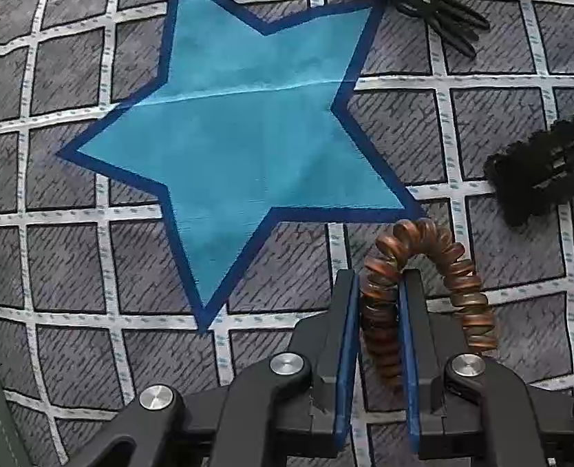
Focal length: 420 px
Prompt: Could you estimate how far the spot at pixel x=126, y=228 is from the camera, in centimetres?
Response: 15 centimetres or so.

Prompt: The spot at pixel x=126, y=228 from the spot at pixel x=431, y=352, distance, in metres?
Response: ~0.12 metres

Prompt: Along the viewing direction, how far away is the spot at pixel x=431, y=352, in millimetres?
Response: 78 millimetres or so.

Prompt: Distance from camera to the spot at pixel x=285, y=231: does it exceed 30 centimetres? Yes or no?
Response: no

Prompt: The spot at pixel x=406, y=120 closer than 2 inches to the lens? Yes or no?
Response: no

